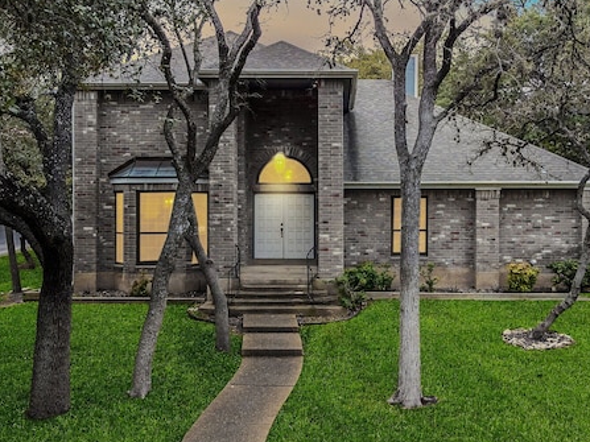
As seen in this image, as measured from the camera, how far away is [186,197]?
8131mm

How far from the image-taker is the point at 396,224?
14928mm

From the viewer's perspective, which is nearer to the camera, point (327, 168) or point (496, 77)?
point (496, 77)

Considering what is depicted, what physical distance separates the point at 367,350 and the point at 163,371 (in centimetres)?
356

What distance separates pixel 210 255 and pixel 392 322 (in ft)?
16.8

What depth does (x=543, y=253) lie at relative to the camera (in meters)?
14.5

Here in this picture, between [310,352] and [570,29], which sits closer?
[570,29]

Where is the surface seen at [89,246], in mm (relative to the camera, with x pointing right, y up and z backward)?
(-5635, -690, -14662)

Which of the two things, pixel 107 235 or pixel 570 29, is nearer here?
pixel 570 29

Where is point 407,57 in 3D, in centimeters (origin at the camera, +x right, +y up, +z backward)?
(162, 235, -734)

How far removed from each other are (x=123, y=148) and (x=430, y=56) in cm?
1024

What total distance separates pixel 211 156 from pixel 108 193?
24.9 ft

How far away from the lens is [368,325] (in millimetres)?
10990

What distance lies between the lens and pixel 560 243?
14.4 metres

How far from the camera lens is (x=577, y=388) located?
7.30m

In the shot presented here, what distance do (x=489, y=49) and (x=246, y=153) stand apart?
29.9 ft

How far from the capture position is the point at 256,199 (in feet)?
51.8

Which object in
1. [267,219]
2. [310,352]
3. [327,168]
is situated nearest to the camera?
[310,352]

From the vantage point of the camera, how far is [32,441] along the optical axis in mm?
6195

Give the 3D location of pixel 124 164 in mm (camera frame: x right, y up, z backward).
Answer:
(-4719, 1581, -14788)

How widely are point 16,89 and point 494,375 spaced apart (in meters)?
8.67

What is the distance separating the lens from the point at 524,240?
14.5 metres

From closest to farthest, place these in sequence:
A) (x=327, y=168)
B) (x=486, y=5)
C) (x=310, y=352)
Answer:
(x=486, y=5) < (x=310, y=352) < (x=327, y=168)
